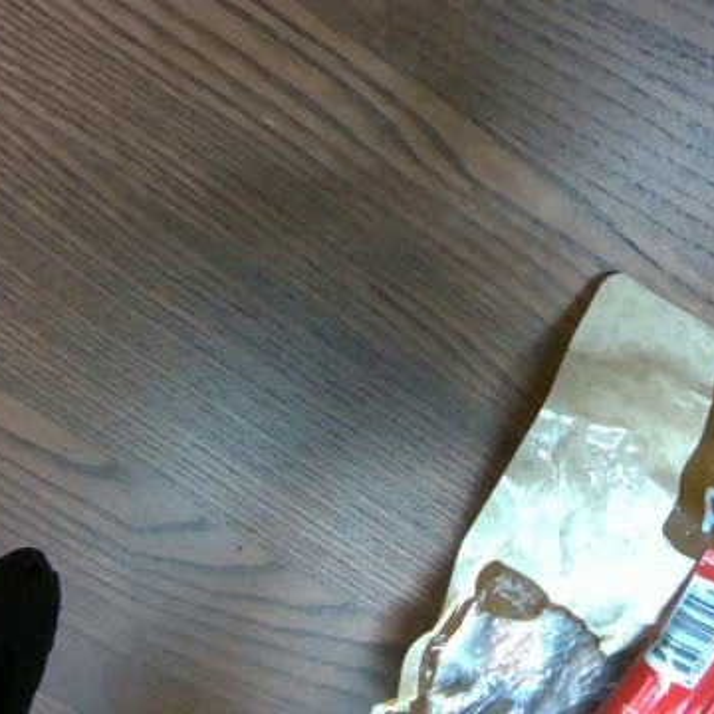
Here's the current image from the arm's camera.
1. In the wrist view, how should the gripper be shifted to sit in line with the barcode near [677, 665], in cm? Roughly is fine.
8 right, 9 down
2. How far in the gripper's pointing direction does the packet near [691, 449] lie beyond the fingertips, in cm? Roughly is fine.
9
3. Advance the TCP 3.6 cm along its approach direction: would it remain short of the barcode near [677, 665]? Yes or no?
Yes.
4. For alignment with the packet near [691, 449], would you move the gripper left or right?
right
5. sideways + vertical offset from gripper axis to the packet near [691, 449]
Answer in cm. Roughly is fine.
9 right, 3 down
